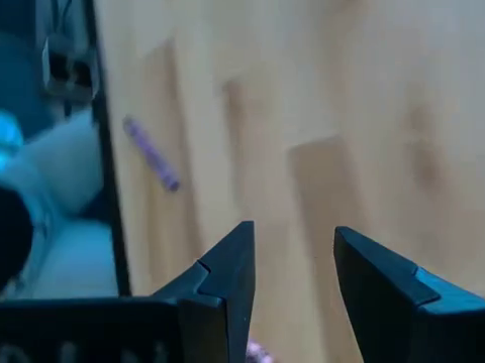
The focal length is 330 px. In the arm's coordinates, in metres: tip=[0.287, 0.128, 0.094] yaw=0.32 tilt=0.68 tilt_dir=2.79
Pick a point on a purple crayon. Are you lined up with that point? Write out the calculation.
Purple crayon: pixel (157, 161)
Going straight down, the gripper lands at: (381, 219)
Gap right in the picture ≈ -0.190 m
Gap up in the picture ≈ 0.043 m
Picture right, in the arm's axes = (cos(yaw), sin(yaw)) = (cos(0.32), sin(0.32)) = (0.949, 0.315)
Picture up, in the arm's axes = (-sin(yaw), cos(yaw)) = (-0.315, 0.949)
Move = gap right * picture right + gap up * picture up = -0.190 * (0.949, 0.315) + 0.043 * (-0.315, 0.949) = (-0.194, -0.019) m
Target = tip + move = (0.287, 0.128) + (-0.194, -0.019) = (0.093, 0.109) m
Distance to move = sqrt((-0.194)^2 + (-0.019)^2) = 0.195 m
Lined up (within 0.02 m)? 0.195 >= 0.02, so no
